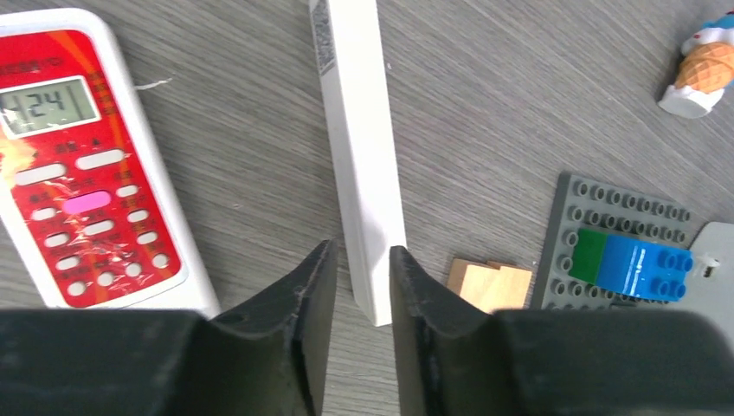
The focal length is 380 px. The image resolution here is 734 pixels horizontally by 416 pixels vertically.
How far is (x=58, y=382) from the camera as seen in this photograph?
0.030 metres

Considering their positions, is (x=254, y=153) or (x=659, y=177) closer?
(x=254, y=153)

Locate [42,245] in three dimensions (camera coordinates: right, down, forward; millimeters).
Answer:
(-116, 13, 132)

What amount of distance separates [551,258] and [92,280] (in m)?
0.239

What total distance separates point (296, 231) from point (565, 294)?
18.0 cm

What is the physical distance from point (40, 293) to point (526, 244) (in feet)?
0.812

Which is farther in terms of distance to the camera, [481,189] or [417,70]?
[481,189]

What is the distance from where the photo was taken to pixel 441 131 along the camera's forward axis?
204 mm

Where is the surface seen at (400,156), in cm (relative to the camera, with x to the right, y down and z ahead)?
(1.6, -2.8, 19.7)

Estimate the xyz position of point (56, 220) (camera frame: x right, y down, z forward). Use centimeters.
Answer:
(-11.2, 0.4, 13.2)

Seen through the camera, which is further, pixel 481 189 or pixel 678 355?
pixel 481 189

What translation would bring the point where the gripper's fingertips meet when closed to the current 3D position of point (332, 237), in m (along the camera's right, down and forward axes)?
(-0.015, -0.003, 0.039)

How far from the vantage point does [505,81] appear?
216mm

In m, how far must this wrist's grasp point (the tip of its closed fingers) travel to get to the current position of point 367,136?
0.047

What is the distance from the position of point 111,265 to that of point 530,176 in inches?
8.71

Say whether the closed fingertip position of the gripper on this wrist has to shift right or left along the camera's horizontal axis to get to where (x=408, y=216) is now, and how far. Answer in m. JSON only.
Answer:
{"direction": "right", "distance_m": 0.024}

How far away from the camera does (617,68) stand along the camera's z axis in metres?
0.248

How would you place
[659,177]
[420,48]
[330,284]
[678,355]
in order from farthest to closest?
[659,177] → [420,48] → [330,284] → [678,355]

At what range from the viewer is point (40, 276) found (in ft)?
0.440

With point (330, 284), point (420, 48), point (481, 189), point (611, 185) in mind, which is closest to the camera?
point (330, 284)

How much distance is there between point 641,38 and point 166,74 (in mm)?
295

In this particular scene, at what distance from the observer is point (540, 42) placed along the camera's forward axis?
0.222 meters

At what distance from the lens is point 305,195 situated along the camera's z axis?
0.181 m

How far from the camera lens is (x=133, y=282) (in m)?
0.143

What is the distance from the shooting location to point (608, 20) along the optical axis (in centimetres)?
24.0

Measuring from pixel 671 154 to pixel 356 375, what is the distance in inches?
11.05

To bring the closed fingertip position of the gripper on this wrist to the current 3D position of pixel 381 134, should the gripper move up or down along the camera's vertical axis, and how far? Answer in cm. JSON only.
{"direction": "up", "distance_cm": 4.8}
